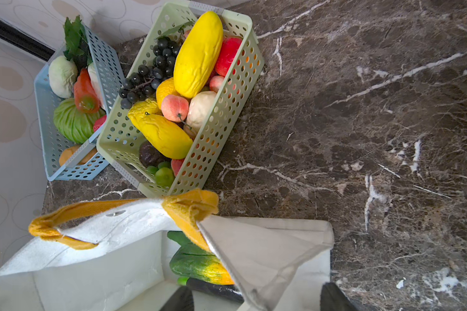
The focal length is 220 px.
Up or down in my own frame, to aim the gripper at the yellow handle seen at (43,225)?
Down.
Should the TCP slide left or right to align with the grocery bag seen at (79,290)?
Left.
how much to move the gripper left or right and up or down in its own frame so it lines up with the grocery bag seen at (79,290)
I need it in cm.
Left: 20.4 centimetres, down: 13.8 centimetres.
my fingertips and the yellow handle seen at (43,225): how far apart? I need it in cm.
20.6 centimetres.
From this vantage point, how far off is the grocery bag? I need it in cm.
24.8 centimetres.
